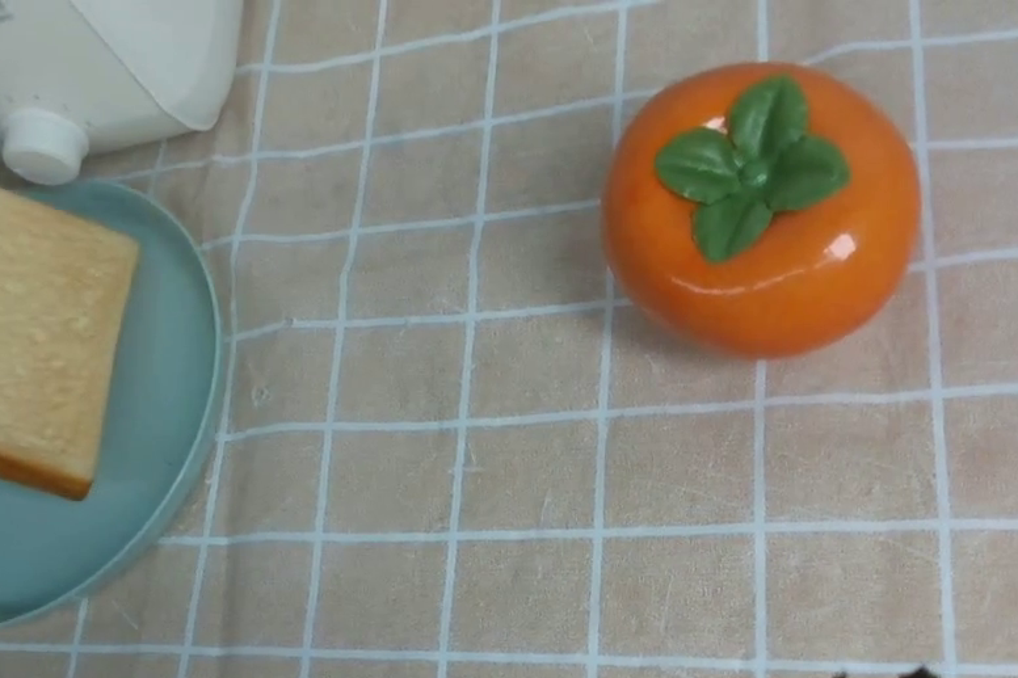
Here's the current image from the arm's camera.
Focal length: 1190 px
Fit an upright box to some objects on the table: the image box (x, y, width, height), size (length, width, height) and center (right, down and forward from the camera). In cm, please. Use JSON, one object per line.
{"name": "orange persimmon", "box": [602, 63, 319, 295], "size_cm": [8.0, 7.4, 6.0], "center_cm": [7.3, -2.8, 35.6]}

